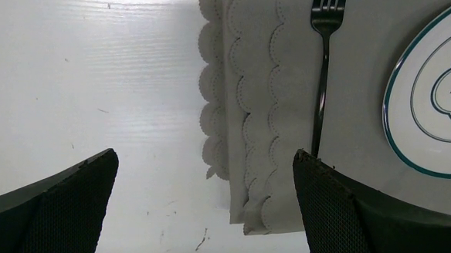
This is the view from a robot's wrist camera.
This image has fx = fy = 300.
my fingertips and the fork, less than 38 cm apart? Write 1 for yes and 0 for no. 1
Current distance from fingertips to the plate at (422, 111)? 24.3 cm
